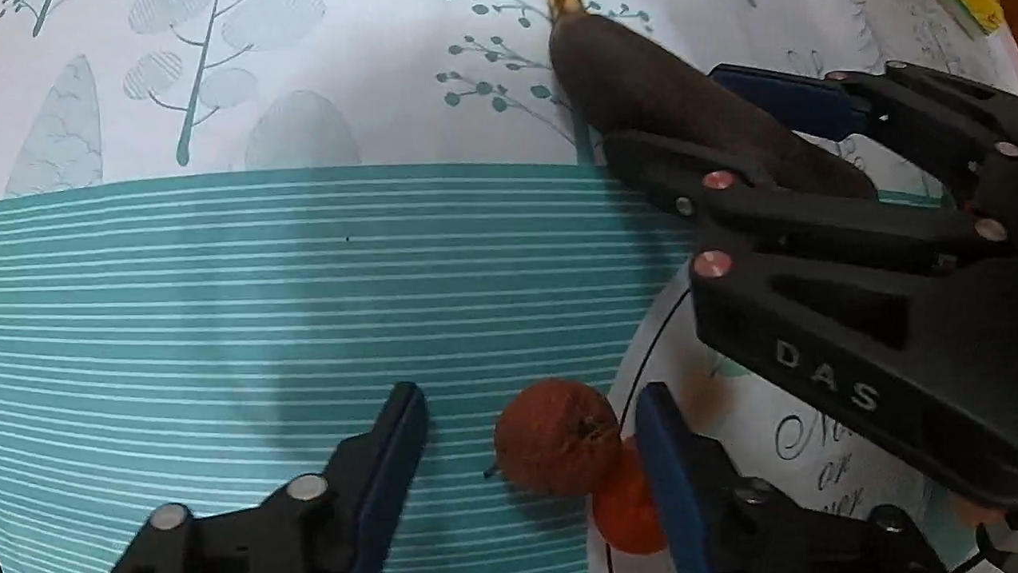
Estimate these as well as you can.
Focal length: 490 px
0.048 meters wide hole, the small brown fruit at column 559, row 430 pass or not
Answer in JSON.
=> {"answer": true}
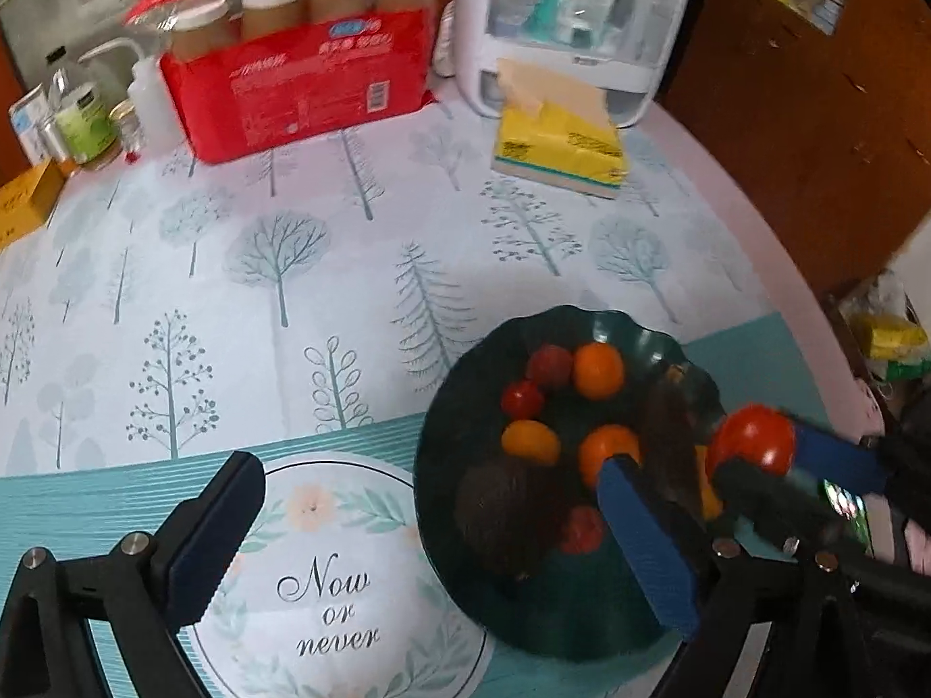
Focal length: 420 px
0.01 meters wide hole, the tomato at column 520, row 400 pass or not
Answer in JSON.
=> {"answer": false}
